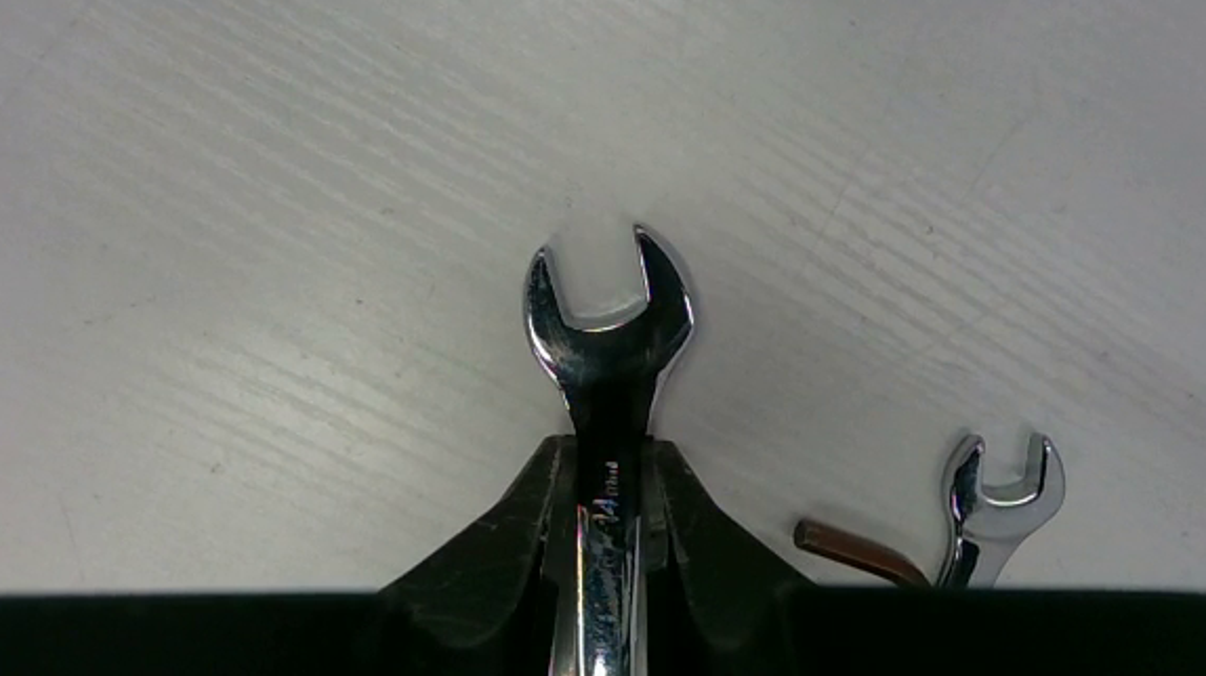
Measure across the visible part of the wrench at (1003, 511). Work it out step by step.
Physical size ≈ 2.0 cm
Edge pixels: (946, 508), (1053, 515)
Apparent size = √((1053 - 946)² + (515 - 508)²) = 107 px
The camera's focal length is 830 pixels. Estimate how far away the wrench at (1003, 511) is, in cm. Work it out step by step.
Depth = focal length · physical size / apparent size = 830 · 2.0 / 107 = 15.5 cm
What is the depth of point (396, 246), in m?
0.14
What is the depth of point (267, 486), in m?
0.15
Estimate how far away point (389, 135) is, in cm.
13.5
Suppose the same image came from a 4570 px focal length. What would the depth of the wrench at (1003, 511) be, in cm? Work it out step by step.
Depth = focal length · physical size / apparent size = 4570 · 2.0 / 107 = 85.4 cm
